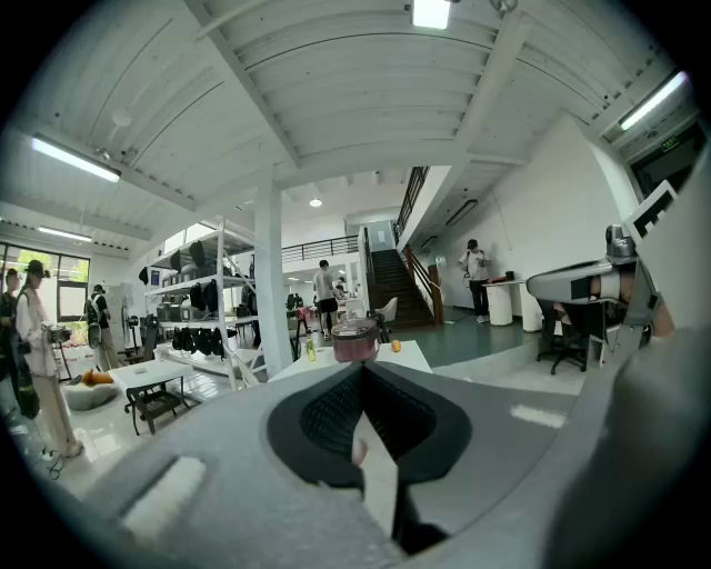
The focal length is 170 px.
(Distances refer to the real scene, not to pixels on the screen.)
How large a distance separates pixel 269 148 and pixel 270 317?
1914mm

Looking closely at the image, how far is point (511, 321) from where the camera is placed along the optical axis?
2.252 m

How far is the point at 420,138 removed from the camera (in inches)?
61.83

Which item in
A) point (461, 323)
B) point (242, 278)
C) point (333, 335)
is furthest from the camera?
point (461, 323)

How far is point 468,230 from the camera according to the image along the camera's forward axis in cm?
361.1

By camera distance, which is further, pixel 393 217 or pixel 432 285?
pixel 393 217

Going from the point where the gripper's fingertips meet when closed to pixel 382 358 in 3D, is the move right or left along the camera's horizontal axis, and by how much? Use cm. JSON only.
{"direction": "right", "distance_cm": 13.8}

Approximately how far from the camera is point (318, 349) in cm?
124.0

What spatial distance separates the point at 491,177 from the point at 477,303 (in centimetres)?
238.0

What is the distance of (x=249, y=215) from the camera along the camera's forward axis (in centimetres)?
613.9

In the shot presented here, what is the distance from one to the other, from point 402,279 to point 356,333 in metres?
4.665

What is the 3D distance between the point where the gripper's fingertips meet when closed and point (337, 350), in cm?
79.0

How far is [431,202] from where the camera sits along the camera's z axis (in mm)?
2778

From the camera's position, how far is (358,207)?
721.5cm

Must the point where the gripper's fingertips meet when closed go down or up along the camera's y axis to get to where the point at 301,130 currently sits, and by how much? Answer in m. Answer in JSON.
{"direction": "up", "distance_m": 1.618}

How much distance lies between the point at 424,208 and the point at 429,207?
175mm

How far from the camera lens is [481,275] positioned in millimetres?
2818

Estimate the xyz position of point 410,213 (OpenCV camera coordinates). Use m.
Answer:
(1.523, -1.897, 4.530)

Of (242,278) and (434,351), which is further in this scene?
(434,351)

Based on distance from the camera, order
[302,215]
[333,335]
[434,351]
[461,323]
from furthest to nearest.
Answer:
[302,215]
[461,323]
[434,351]
[333,335]

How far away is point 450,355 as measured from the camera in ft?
5.902

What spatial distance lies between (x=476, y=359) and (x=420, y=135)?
2620mm

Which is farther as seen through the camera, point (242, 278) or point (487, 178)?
point (487, 178)

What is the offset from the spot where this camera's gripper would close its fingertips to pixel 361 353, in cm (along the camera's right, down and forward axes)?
(1.1, 32.1, 68.6)

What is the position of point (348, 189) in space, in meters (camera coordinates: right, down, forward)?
(-0.442, -4.217, 7.262)

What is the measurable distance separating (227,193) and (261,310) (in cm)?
175.6

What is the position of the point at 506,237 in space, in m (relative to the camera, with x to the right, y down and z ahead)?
(2.693, -0.768, 2.404)
